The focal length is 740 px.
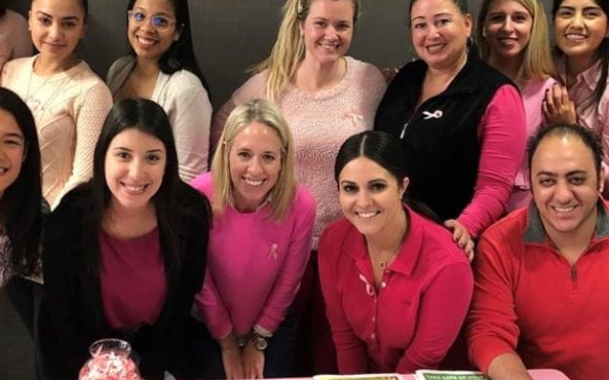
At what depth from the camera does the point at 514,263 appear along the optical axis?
2.04m

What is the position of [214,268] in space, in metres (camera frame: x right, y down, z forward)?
(-0.27, 0.24, 2.25)

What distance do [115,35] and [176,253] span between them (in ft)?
3.50

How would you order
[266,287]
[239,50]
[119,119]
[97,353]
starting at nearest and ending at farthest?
[97,353], [119,119], [266,287], [239,50]

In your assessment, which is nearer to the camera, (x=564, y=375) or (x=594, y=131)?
(x=564, y=375)

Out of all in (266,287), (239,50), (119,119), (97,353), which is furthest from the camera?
(239,50)

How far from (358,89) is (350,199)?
0.63 m

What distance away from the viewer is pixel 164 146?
1.95 m

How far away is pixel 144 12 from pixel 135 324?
1011mm

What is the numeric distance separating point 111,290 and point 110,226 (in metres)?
0.18

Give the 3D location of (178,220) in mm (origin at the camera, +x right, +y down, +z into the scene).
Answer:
(-351, 84, 2045)

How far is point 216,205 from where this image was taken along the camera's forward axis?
2188 mm

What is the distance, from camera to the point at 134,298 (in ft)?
6.82

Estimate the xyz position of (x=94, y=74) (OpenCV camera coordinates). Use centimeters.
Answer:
(-72, -40, 249)

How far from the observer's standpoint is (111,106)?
2398 mm

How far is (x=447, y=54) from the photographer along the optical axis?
7.77 ft

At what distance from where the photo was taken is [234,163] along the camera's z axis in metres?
2.14

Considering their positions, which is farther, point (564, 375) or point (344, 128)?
point (344, 128)

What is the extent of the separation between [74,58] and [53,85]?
0.18 metres

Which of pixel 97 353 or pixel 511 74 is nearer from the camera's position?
pixel 97 353

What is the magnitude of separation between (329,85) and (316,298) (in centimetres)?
71

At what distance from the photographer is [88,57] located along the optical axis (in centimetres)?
272

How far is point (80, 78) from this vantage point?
7.78 ft
